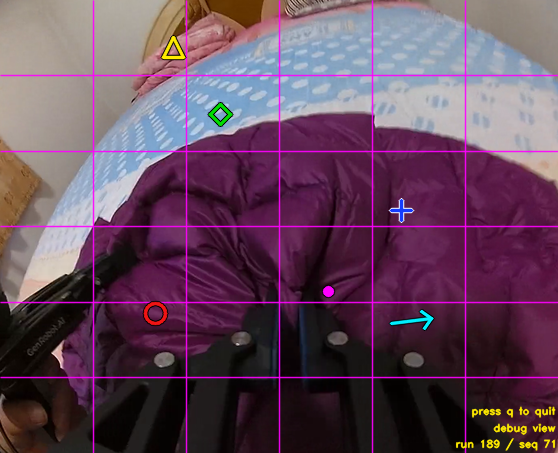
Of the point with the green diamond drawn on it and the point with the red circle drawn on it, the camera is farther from the point with the green diamond drawn on it.
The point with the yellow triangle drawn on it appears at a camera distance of 90.3 cm.
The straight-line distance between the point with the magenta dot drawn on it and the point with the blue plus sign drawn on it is 6.8 cm.
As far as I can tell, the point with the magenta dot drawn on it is 11.8 cm from the camera.
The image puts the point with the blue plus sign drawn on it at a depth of 13.8 cm.
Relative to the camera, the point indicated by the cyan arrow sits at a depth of 9.5 cm.
